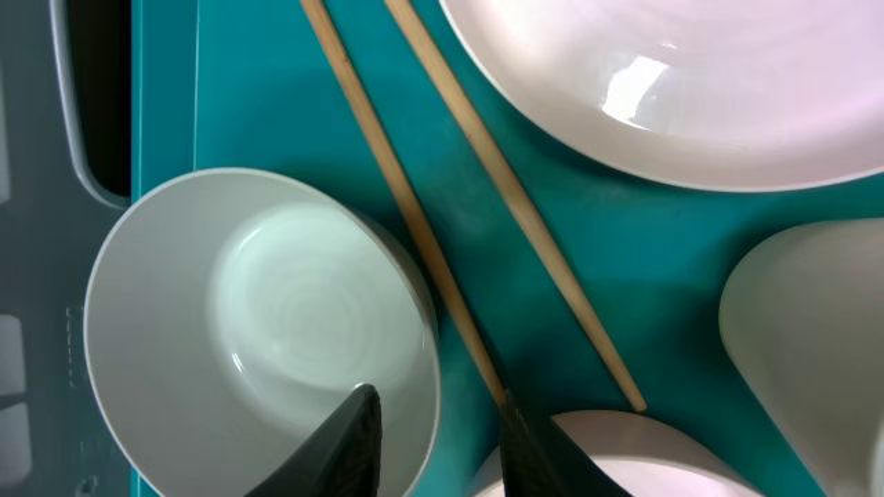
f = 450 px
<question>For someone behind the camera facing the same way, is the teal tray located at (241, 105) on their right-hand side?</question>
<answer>no</answer>
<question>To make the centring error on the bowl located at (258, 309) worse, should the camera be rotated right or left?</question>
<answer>right</answer>
